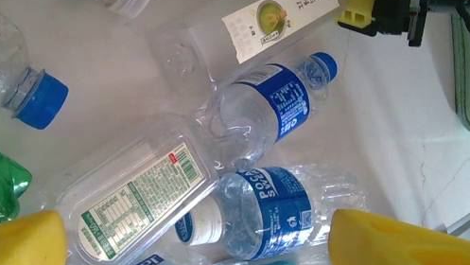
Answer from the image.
To shift a zoomed-in viewing window from the white-green label at x=115, y=221 over to the blue label at x=279, y=191, would the window move right or left?
right
Bucketing x into two bins where bin 0 is the left half, which does the white-green label at x=115, y=221 fall in, column 1 or column 0?
column 0
Does a band rising from the image's bottom edge touch the white label at x=267, y=21 before it touches the blue label at x=279, y=191?
no
With y pointing up, when moving the mouse from the blue label at x=279, y=191 to the white label at x=267, y=21, is the vertical offset positive or negative?
positive
Should someone who says the white label at x=267, y=21 appears right of the gripper in the wrist camera view be corrected?
no
